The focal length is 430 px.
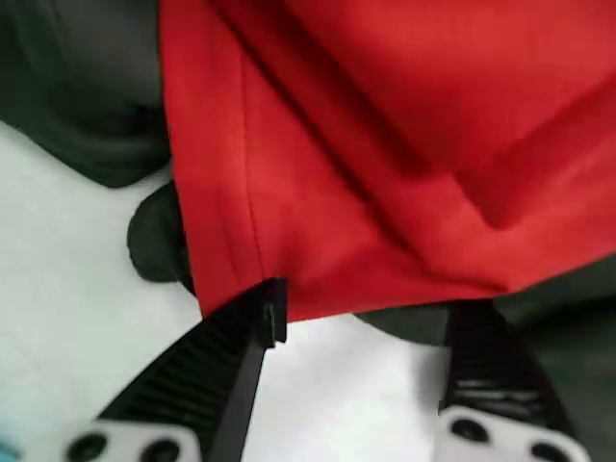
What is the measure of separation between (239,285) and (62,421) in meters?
0.11

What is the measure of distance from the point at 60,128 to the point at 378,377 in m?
0.13

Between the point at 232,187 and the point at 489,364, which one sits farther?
the point at 232,187

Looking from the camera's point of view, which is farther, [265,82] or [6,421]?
[6,421]

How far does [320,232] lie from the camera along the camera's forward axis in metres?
0.13

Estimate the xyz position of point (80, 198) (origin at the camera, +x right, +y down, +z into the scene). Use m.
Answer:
(-0.076, -0.011, 0.145)

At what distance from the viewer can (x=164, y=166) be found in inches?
5.42

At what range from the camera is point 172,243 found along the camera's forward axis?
134 mm

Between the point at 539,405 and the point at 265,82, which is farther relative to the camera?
the point at 265,82

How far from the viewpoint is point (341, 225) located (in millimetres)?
130

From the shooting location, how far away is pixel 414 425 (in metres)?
0.17

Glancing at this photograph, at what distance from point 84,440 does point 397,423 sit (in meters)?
0.13

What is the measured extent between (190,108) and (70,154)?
4.0 centimetres

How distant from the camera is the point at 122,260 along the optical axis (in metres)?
0.15

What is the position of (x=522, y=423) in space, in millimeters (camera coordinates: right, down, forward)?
(37, 33, 76)

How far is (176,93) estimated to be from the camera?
0.11 meters

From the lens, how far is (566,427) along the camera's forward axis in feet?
0.25
